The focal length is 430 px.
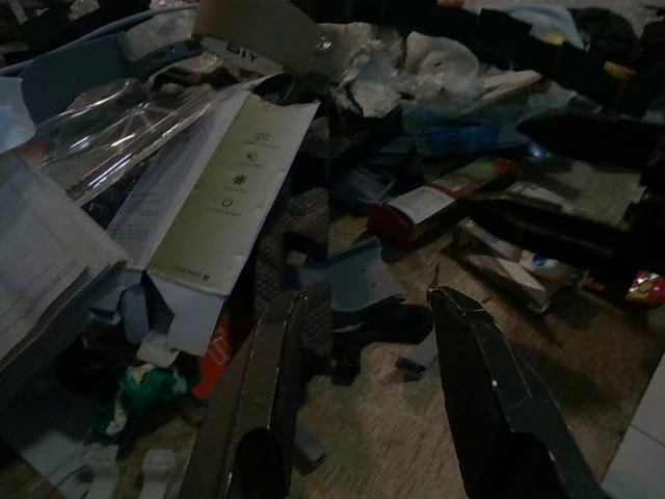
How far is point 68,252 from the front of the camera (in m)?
0.156

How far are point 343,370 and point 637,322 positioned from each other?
0.176 m

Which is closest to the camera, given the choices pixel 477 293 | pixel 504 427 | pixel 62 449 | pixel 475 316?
pixel 504 427

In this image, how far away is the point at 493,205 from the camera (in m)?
0.237

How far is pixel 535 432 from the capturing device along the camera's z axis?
65 mm

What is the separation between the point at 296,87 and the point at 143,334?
0.172m

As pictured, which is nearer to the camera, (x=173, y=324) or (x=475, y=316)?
(x=475, y=316)

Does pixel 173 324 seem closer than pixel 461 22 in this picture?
Yes

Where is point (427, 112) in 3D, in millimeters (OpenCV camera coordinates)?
(69, -103, 338)

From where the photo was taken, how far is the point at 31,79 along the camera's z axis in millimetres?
260

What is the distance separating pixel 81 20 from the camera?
28.6 centimetres

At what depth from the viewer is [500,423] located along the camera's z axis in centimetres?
6.9

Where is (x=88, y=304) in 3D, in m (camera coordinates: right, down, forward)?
(-0.092, 0.022, 0.157)

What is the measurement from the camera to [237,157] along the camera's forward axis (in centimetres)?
23.0

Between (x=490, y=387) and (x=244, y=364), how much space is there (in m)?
0.044

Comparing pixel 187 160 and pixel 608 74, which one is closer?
pixel 187 160

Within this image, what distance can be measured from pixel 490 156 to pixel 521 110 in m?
0.041

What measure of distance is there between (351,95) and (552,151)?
0.130m

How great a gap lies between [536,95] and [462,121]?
57mm

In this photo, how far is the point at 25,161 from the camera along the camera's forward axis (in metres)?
0.177

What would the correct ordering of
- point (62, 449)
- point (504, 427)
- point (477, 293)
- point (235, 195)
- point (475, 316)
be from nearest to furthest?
point (504, 427) → point (475, 316) → point (62, 449) → point (235, 195) → point (477, 293)

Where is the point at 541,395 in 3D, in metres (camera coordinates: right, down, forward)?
(0.034, 0.026, 0.072)

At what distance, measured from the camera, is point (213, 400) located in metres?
0.074
